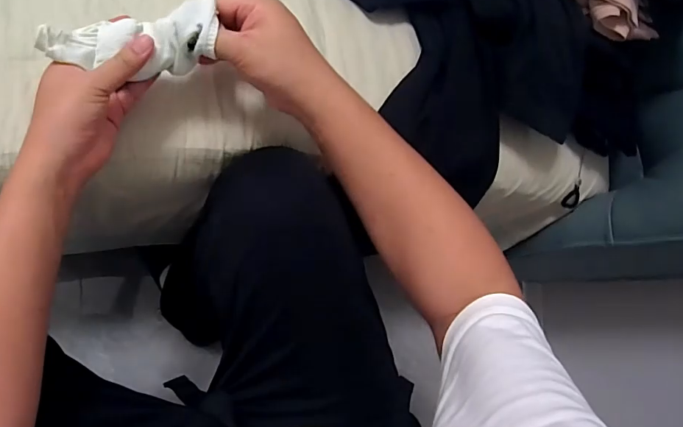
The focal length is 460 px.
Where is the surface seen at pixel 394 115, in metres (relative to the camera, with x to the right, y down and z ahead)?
(0.061, -0.111, 0.504)

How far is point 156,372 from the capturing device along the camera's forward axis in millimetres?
788

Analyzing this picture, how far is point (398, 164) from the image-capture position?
14.59 inches

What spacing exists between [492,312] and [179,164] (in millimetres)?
322

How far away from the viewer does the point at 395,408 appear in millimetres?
482

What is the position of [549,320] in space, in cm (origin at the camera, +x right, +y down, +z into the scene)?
(51.1, 23.4, 99.7)

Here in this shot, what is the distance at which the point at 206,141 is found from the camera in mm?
429

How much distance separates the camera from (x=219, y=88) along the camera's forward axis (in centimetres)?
43.8

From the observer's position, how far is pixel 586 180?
2.103ft

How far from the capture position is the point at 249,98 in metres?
0.45

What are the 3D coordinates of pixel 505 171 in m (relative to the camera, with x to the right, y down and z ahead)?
(0.221, -0.062, 0.584)

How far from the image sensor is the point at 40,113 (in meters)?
0.29

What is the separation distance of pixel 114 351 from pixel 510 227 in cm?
76.9

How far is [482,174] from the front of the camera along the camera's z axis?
561mm
